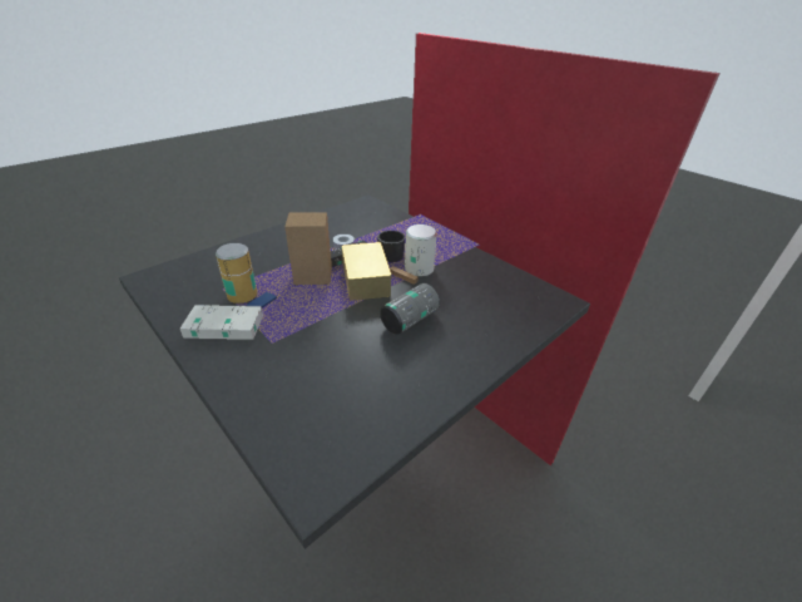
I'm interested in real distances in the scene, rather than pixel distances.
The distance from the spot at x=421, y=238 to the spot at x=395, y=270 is 4.4 inches.
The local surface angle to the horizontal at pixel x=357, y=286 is 90 degrees.
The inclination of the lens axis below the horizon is 37 degrees.
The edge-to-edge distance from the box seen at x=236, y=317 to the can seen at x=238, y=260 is 1.4 inches.
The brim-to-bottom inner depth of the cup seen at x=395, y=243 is 2.2 inches.
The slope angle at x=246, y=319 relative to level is 1 degree.
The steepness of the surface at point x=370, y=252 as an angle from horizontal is 0 degrees.
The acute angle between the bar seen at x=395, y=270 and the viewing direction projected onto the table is 54 degrees.
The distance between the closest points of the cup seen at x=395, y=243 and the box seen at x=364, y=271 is 0.4 inches.
